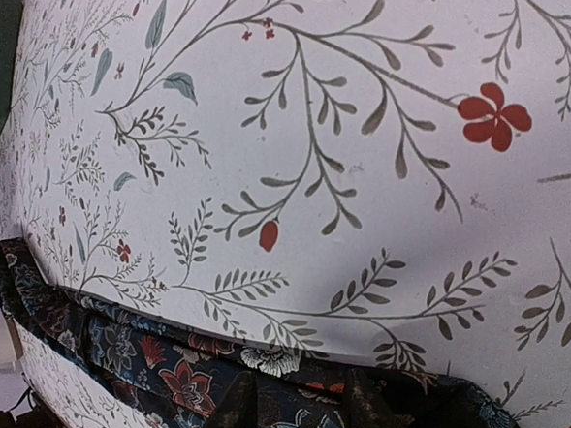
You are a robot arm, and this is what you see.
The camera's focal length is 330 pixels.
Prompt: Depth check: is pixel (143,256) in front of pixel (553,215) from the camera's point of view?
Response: No.

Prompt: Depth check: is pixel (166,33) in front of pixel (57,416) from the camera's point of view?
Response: Yes.

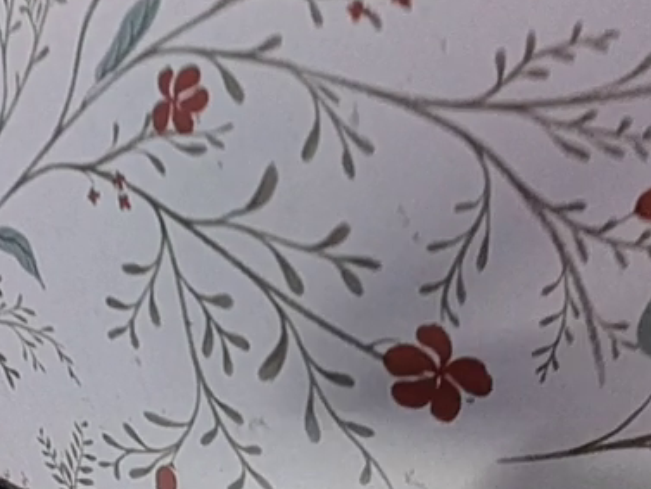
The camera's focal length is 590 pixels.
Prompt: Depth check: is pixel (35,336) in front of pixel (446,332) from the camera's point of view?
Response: No.

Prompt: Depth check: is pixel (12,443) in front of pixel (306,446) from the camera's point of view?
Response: No.

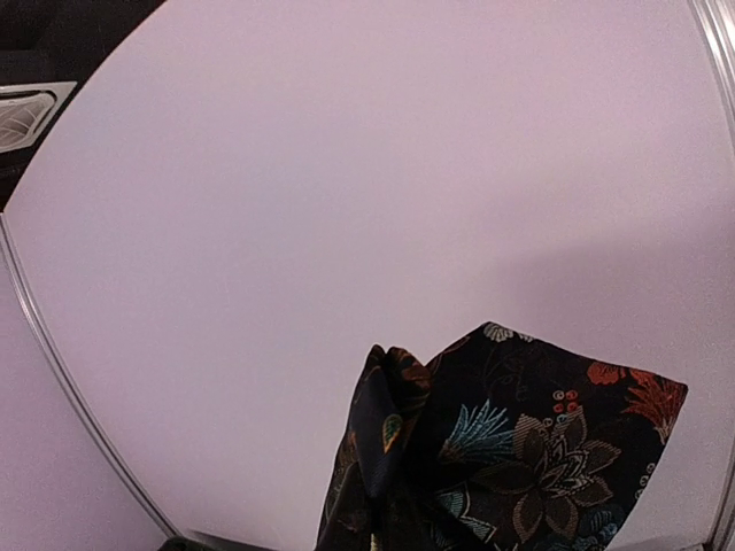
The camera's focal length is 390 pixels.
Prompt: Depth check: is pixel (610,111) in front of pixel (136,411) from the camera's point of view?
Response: Yes.

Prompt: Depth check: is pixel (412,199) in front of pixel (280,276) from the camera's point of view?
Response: Yes.

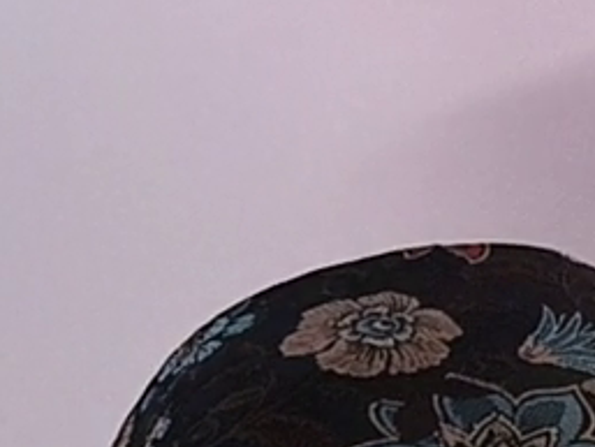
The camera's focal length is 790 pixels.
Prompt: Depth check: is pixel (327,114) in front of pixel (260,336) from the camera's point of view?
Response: No.

